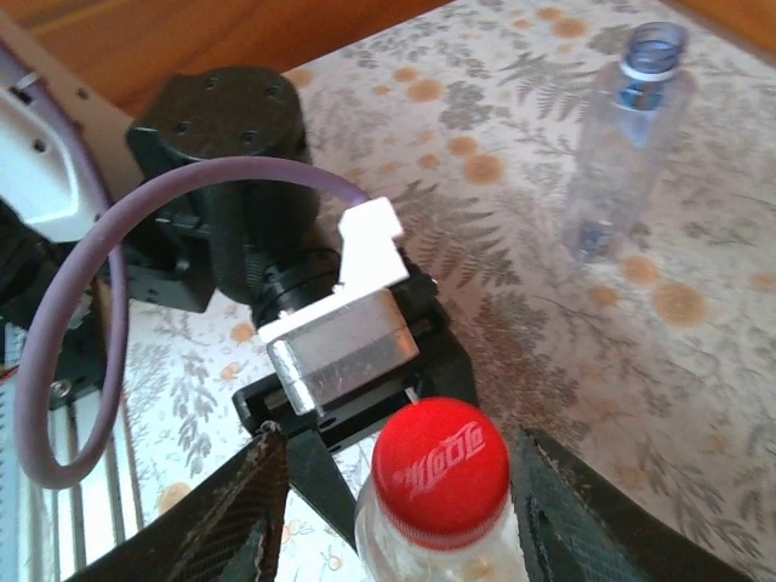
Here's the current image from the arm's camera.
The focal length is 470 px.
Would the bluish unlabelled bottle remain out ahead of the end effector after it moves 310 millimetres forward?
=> No
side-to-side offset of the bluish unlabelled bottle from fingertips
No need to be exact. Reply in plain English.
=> To be in line with the bluish unlabelled bottle, the fingertips should slide 145 millimetres right.
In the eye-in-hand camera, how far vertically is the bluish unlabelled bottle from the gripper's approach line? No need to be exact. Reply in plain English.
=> In the tool frame, the up-or-down offset from the tool line to the bluish unlabelled bottle is 23 millimetres up.
